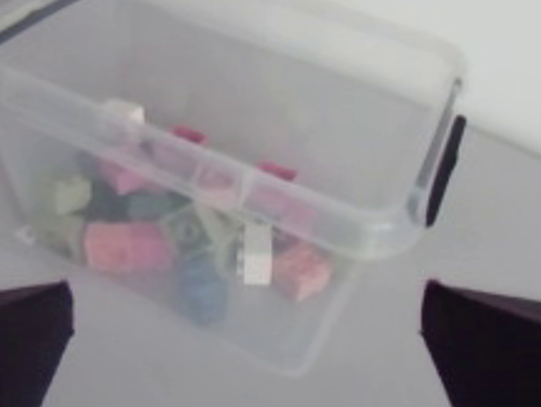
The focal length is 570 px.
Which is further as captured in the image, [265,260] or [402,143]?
[402,143]

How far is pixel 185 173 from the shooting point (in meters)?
0.245

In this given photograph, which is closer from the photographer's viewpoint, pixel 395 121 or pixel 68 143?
pixel 68 143

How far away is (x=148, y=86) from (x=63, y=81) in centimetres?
8.0

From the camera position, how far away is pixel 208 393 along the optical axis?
349 mm

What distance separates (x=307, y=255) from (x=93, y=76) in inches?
10.30

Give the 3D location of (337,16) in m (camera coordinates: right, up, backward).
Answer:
(0.045, 0.123, -0.360)

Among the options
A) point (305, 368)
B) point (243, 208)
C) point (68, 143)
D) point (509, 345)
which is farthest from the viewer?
point (305, 368)

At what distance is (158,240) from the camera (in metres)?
0.318

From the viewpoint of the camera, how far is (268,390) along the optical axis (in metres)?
0.356

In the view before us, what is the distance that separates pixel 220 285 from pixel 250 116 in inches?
6.40

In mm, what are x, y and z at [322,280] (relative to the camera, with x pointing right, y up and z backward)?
(25, -37, -270)

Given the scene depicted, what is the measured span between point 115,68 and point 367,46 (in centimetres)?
21.1

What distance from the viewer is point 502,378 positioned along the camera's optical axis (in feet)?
0.248

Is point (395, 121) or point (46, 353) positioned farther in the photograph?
point (395, 121)

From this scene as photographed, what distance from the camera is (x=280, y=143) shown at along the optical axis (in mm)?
440

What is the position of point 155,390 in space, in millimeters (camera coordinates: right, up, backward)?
(-72, -121, -346)

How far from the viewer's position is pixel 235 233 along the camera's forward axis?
27.4cm

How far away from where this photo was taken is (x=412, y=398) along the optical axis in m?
0.360

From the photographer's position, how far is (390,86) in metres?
0.372

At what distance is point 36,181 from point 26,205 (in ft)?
0.154

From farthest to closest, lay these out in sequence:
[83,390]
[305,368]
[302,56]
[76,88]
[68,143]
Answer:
[76,88], [302,56], [305,368], [83,390], [68,143]

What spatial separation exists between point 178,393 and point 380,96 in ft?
0.781
